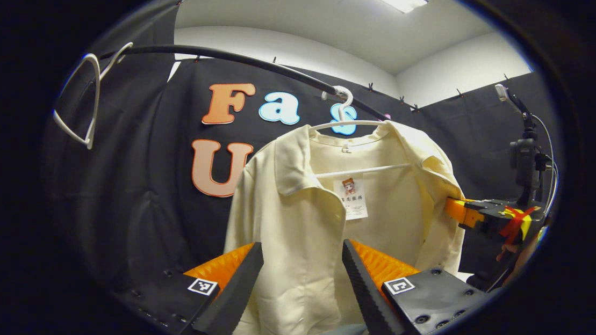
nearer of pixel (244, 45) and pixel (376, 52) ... pixel (244, 45)
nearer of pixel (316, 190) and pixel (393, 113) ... pixel (316, 190)
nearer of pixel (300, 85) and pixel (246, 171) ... pixel (246, 171)
